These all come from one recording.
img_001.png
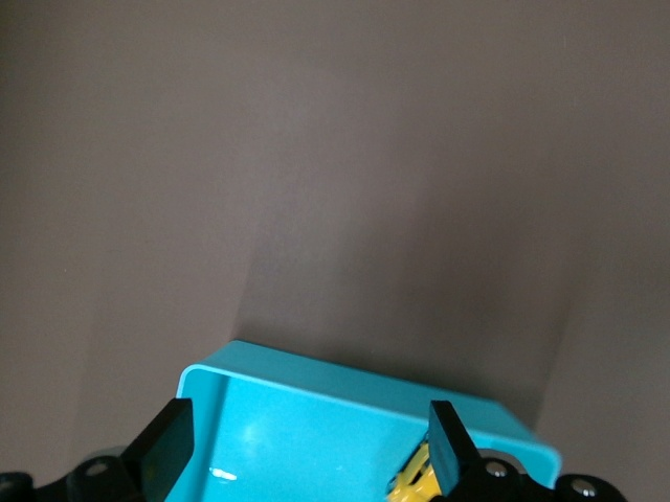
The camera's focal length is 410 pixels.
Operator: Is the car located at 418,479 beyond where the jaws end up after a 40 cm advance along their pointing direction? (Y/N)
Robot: N
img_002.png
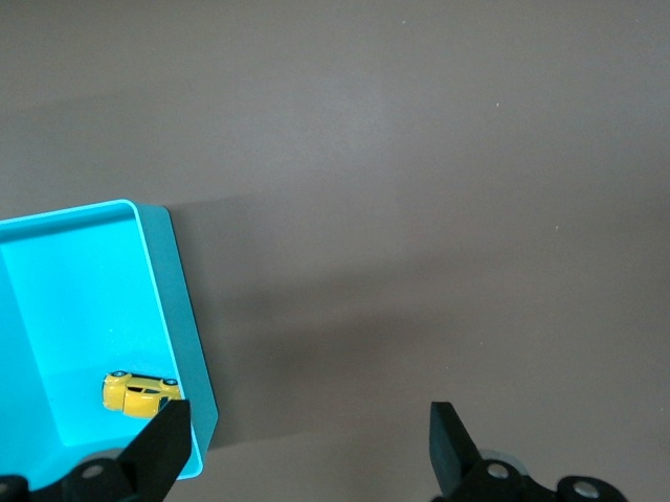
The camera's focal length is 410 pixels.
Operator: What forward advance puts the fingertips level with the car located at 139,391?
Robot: 33.9 cm
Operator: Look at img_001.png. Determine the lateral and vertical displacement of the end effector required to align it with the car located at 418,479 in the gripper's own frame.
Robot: 8.9 cm to the right, 18.0 cm down
